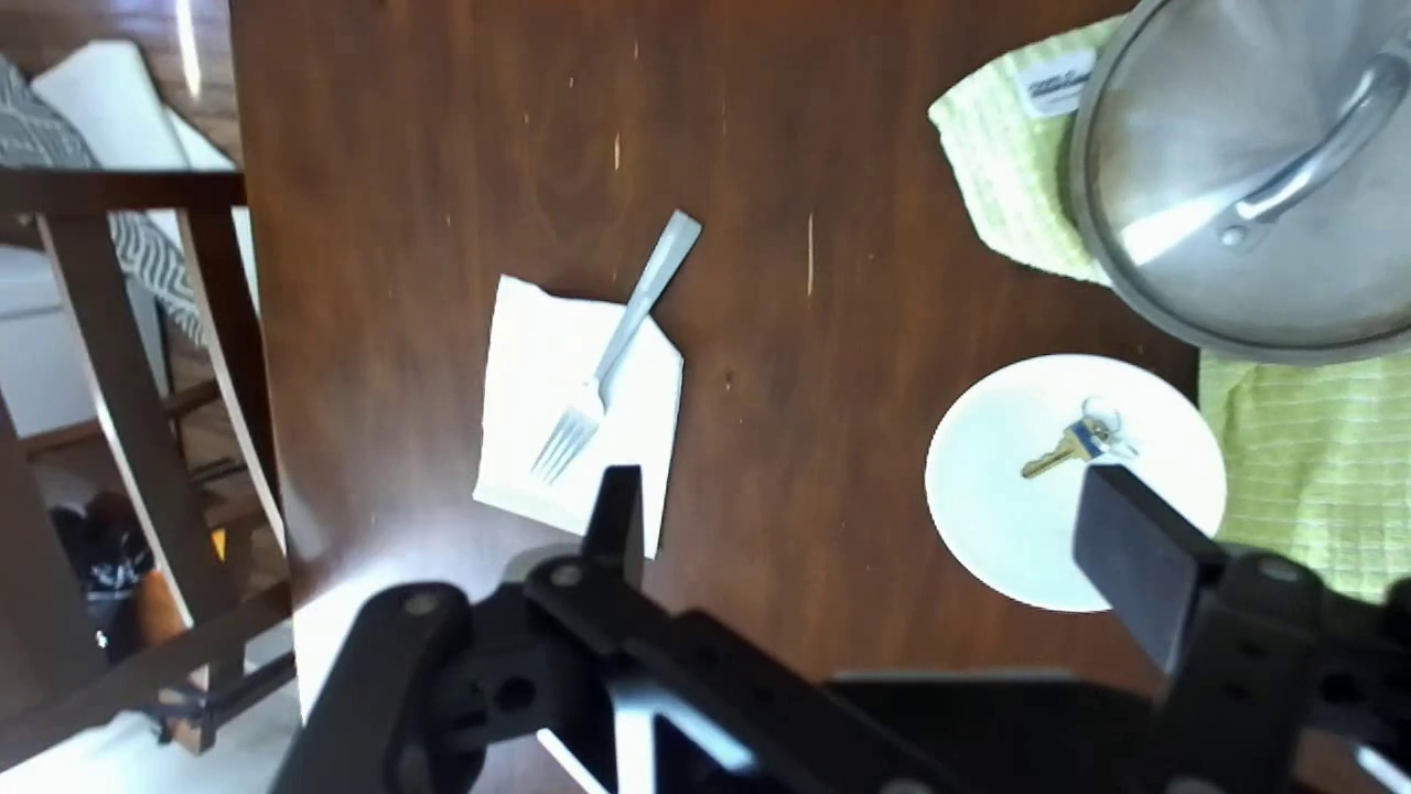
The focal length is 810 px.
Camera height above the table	44.7 centimetres
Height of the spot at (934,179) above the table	0.0 centimetres
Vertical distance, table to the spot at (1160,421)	1.8 centimetres
